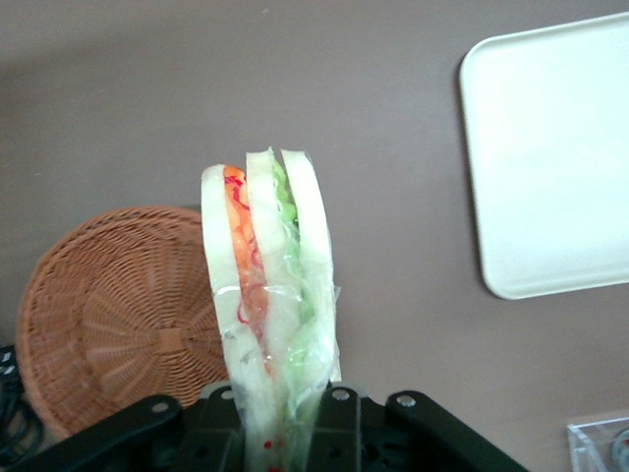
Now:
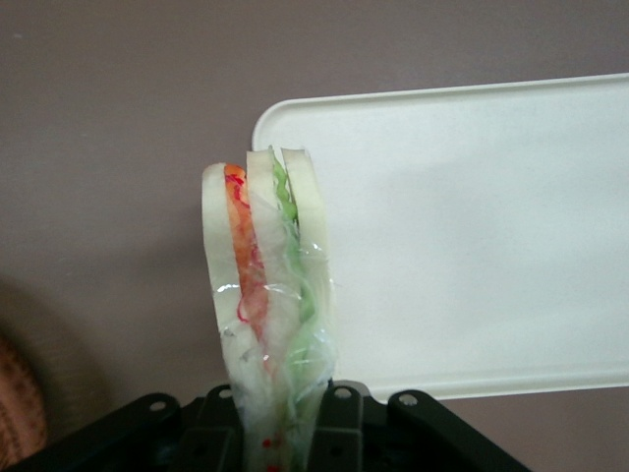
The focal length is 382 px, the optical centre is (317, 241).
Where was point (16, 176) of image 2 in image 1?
[262, 119]
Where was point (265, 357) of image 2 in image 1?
moved
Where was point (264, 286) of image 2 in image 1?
moved
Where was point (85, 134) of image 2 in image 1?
[318, 79]
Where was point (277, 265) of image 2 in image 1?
moved
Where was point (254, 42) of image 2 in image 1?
out of view
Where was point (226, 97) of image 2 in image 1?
[434, 39]
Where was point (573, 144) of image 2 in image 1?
out of view
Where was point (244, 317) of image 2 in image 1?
moved
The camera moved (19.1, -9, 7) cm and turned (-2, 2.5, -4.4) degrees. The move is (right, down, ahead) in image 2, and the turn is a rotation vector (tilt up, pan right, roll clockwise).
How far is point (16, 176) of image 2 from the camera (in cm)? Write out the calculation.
Match in image 1: (262, 119)
Lens distortion: small
With the camera's turn undone = (262, 119) rotated by (2, -2.5, 4.4) degrees = (254, 99)
Disparity in x = 254 - 16 = 238 px
Pixels from centre = 254 - 317 = -63 px
Depth = (focal length × move right - pixels from centre × move ahead) / disparity = (382 × 19.1 - (-63) × 7) / 238 = (7296.2 - (-441)) / 238 = 7737.2 / 238 = 32.5 cm
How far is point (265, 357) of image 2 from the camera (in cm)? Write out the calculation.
Match in image 1: it moved, so can't triangulate
Estimated depth ≈ 11.6 cm
